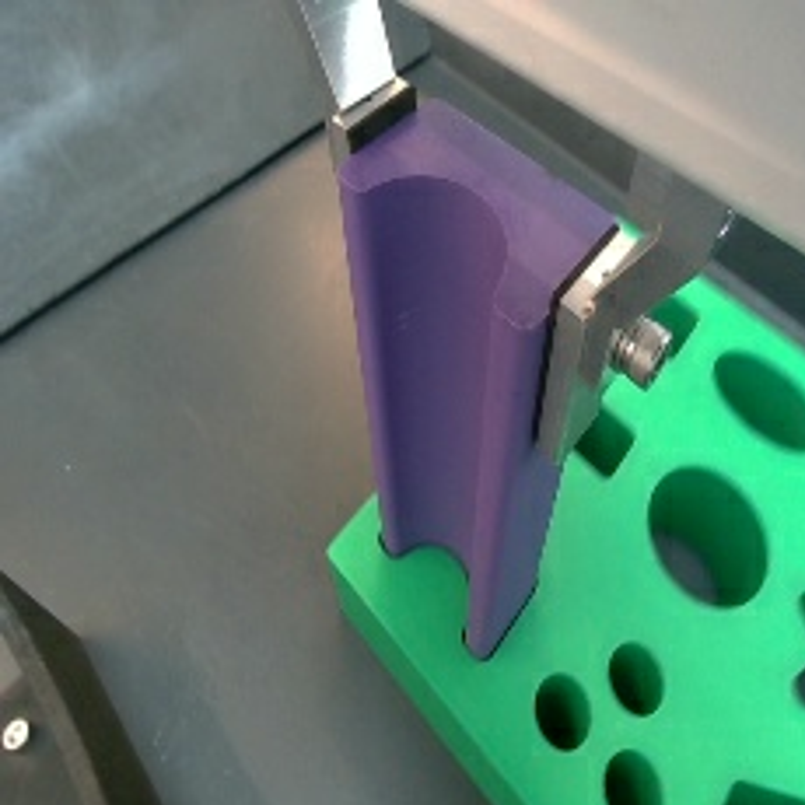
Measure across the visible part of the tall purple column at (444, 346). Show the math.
Actual span ≈ 13.3 cm
Endpoints: (400, 549), (491, 136)
Span in the image = √((491 − 400)² + (549 − 136)²) = 423 px
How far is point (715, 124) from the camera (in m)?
0.071
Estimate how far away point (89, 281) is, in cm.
36.2
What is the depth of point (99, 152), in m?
0.358
